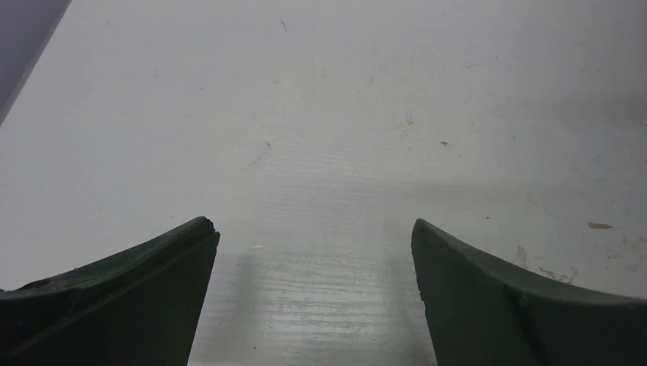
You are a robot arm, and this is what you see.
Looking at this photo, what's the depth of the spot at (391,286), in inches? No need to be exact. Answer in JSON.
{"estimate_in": 7}

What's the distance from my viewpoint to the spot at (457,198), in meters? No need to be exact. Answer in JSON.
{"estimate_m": 0.19}

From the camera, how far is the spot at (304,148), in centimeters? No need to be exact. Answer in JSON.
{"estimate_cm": 21}

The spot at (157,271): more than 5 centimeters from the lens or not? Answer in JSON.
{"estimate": true}

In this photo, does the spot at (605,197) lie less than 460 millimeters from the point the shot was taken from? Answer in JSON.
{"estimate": true}

